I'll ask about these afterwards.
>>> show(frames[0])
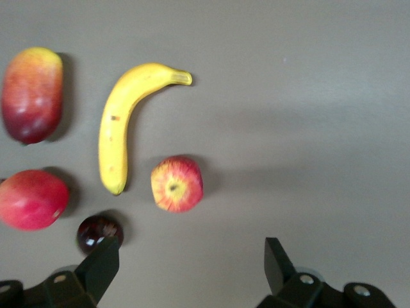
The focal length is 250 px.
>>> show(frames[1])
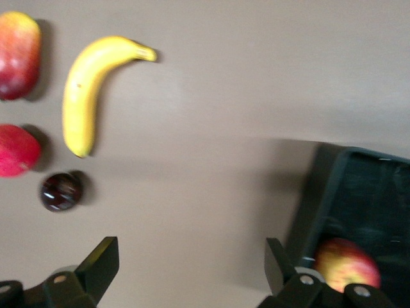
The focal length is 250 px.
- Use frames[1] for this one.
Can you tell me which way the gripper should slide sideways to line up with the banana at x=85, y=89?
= left
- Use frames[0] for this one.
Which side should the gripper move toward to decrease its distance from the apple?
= left
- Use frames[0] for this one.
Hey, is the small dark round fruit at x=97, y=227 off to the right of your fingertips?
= no
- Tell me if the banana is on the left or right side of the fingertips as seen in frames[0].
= left
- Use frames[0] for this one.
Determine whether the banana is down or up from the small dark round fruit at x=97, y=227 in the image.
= up
